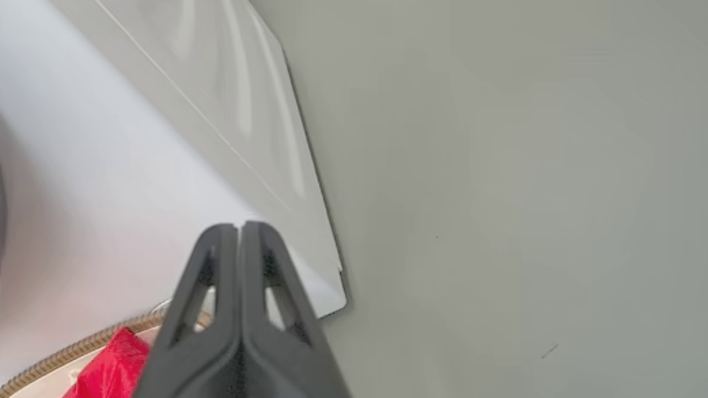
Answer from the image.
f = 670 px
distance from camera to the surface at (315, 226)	65.2 centimeters
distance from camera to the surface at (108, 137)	42.9 centimeters
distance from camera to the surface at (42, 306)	53.0 centimeters
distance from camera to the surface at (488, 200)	66.5 centimeters
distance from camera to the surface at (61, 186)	44.8 centimeters
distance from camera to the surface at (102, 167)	44.6 centimeters
